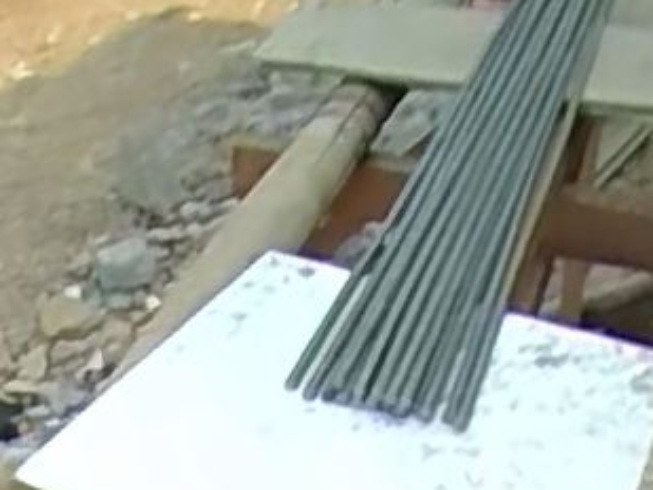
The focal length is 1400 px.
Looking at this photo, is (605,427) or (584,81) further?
(584,81)

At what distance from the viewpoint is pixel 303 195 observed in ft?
3.481

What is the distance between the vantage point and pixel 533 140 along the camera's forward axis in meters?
1.112

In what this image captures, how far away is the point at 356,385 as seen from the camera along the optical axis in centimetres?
77.0

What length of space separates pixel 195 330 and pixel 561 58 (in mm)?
622

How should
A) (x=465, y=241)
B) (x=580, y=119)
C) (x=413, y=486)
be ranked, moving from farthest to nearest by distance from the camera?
(x=580, y=119), (x=465, y=241), (x=413, y=486)

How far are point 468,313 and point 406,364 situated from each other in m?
0.081

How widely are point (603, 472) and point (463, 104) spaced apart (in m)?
0.536

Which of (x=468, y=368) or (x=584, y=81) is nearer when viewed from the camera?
(x=468, y=368)

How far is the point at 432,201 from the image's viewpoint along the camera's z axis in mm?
985

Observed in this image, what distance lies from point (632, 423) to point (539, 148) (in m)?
0.377

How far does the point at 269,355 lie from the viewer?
2.601 feet

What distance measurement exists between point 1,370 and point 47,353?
0.108 meters

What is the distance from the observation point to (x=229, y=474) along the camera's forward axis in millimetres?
703

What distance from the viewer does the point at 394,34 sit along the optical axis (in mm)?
1321

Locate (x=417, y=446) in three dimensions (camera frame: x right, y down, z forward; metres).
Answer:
(0.046, 0.104, 0.728)

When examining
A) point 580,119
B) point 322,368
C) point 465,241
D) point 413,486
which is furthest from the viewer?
point 580,119

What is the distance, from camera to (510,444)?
74.0 centimetres

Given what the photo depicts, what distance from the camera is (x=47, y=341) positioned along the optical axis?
268.9cm

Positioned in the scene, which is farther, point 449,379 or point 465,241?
point 465,241

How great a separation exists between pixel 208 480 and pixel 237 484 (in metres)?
0.016

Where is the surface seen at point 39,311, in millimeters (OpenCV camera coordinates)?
(-576, 134, 2780)

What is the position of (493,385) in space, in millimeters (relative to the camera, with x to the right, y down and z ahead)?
(91, 77, 786)
